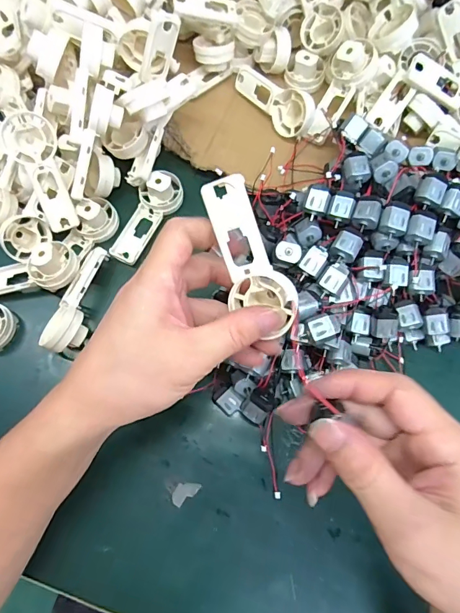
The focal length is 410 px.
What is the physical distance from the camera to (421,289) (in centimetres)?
30.7

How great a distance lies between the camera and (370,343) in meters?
0.322

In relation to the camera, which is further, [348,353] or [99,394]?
[348,353]

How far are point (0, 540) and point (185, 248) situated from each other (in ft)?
0.662

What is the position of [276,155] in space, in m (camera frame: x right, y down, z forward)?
(0.044, -0.142, 0.381)

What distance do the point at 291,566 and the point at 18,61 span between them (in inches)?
19.42

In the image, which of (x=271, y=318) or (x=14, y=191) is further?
(x=14, y=191)

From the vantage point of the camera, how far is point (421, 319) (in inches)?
12.29

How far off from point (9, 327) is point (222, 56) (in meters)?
0.317

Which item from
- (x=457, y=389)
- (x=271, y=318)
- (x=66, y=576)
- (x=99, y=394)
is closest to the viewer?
(x=99, y=394)

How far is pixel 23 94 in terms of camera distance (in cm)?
38.5

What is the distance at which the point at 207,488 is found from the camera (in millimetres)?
310

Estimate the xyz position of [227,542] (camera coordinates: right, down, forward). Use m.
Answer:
(-0.002, 0.175, 0.301)

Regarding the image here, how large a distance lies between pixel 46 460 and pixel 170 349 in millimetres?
89

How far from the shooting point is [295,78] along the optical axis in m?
0.402

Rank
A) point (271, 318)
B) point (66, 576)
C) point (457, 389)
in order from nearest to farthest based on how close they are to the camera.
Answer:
1. point (271, 318)
2. point (66, 576)
3. point (457, 389)

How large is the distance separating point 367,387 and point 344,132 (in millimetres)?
235

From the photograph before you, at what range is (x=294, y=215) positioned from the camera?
33.5cm

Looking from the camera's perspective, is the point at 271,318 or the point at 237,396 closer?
the point at 271,318

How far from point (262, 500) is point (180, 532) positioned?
66 millimetres

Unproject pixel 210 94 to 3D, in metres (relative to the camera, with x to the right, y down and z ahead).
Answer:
(-0.020, -0.214, 0.407)

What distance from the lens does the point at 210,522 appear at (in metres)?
0.304

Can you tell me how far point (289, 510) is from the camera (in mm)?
306
